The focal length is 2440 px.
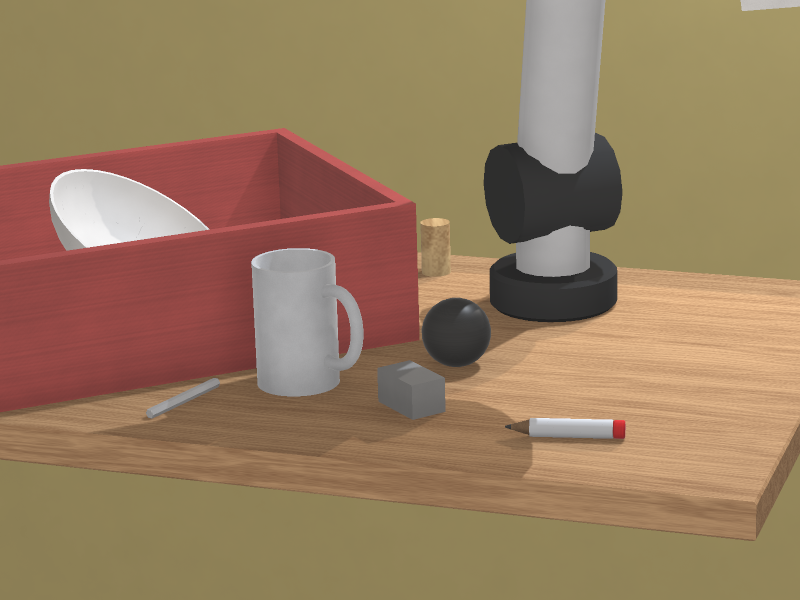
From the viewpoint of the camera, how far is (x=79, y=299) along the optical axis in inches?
75.81

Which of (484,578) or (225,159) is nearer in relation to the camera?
(225,159)

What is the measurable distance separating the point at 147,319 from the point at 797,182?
0.79 meters

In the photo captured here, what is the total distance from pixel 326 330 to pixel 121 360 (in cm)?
16.8

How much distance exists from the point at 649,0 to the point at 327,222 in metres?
0.60

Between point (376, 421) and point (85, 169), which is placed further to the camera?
point (85, 169)

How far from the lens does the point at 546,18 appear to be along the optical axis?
2.01m

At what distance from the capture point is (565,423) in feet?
6.00

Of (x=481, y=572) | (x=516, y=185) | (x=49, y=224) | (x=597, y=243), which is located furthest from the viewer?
(x=481, y=572)

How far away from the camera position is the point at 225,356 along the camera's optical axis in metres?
1.99

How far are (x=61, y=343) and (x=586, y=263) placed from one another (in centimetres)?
47.4

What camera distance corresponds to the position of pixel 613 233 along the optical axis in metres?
2.54

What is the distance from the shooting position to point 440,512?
106.38 inches

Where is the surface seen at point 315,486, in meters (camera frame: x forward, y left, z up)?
(1.820, 0.063, -0.139)

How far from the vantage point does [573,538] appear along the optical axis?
265.7 cm

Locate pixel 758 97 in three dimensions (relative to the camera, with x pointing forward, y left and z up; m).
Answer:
(2.440, -0.359, 0.203)

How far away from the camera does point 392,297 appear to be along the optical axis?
80.30 inches
